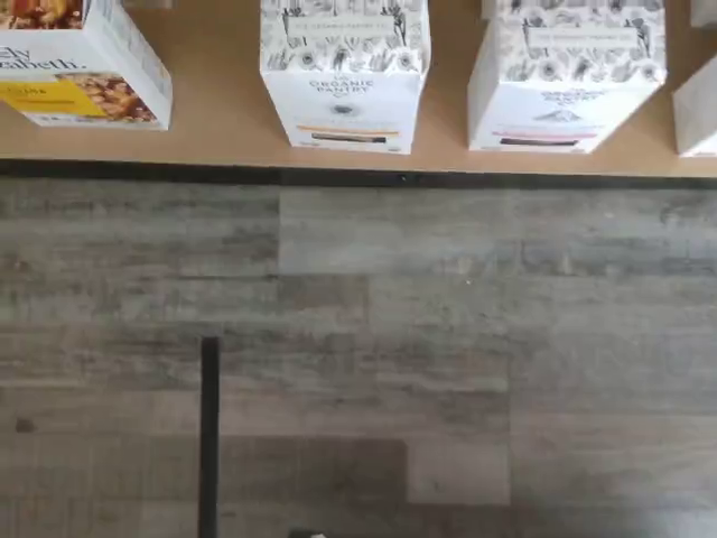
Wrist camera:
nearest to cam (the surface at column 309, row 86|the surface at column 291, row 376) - the surface at column 309, row 86
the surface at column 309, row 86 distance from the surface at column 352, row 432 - 36 cm
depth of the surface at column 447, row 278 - 73 cm
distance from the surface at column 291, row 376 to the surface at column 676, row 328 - 41 cm
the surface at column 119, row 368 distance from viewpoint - 73 cm
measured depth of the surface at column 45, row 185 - 75 cm
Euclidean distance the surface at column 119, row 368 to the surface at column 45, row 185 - 22 cm
